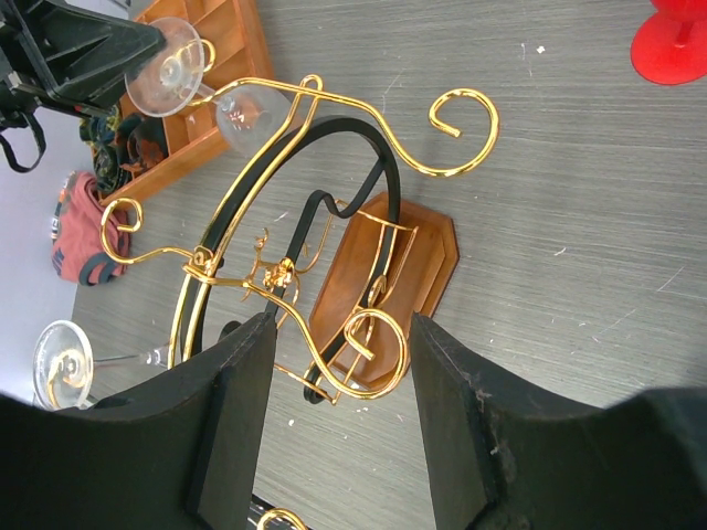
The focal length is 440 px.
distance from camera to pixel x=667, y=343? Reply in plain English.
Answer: Pixel x=667, y=343 is at a depth of 38.1 cm.
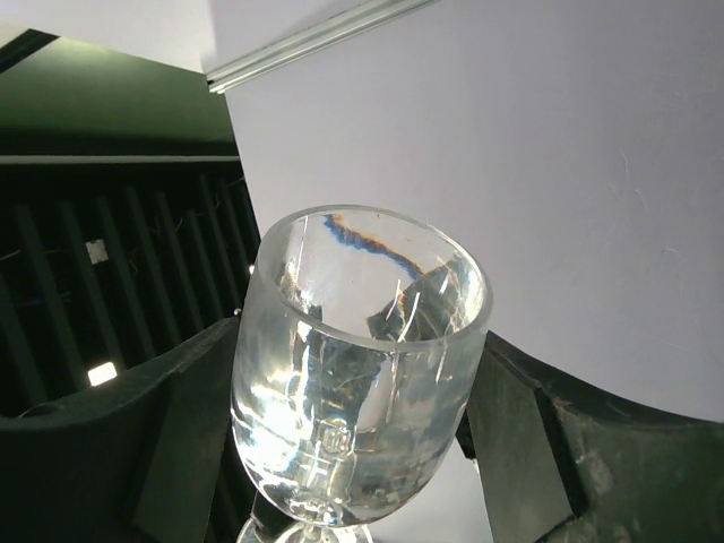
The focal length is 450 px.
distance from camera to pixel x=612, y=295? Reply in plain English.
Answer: Pixel x=612, y=295 is at a depth of 65.7 cm.
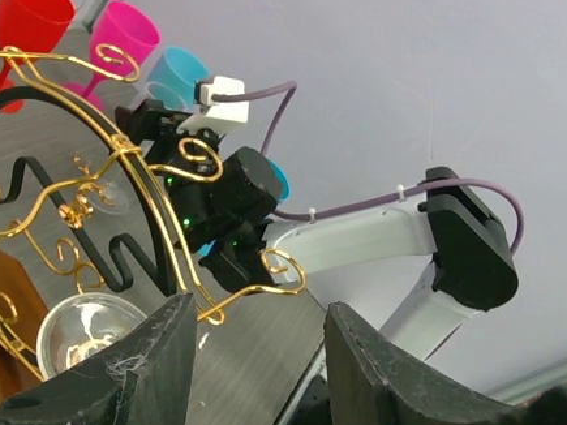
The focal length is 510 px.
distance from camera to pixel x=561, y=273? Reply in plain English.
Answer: Pixel x=561, y=273 is at a depth of 82.3 cm.
